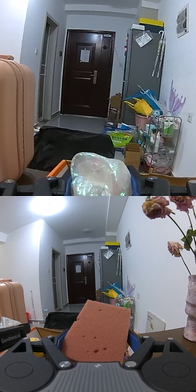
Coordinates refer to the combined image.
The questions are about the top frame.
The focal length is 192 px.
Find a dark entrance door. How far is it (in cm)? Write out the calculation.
Pixel: (87, 72)
Edges: (83, 115), (91, 30)
Apparent size = √((91 - 83)² + (115 - 30)²) = 85 px
Actual size ≈ 207.1 cm
Depth = focal length · actual size / apparent size = 192 · 207.1 / 85 = 467.8 cm
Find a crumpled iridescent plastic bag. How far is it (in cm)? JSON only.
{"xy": [101, 187], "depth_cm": 11.1}
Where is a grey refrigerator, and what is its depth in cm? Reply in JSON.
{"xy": [142, 72], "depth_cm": 271.2}
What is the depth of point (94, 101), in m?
4.538
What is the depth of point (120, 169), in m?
0.120
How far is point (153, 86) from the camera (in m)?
2.749
